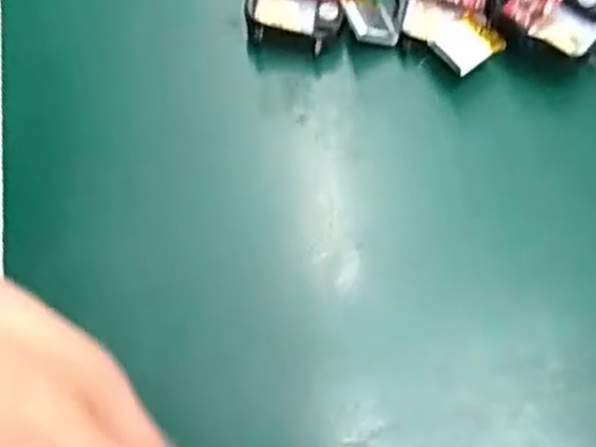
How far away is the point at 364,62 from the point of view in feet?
0.977

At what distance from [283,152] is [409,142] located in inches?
1.91

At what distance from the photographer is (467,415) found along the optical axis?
24.8 centimetres

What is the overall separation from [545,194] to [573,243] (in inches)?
0.81

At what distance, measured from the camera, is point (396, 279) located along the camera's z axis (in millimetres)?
266

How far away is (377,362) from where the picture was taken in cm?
25.7

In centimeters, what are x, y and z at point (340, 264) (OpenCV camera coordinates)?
(1.6, 1.5, 27.0)

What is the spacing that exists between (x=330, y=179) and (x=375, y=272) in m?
0.041

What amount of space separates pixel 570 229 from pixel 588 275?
18 mm

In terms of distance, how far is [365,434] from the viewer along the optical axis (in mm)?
248

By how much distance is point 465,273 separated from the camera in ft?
0.863

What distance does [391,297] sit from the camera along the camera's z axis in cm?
26.3

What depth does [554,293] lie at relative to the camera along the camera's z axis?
10.23 inches

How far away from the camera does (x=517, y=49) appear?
0.915ft

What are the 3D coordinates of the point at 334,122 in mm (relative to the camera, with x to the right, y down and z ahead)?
(15, -39, 290)

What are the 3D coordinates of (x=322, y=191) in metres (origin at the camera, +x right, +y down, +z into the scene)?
(0.010, -0.012, 0.281)

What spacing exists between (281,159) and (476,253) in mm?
83

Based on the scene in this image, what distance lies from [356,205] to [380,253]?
0.068ft
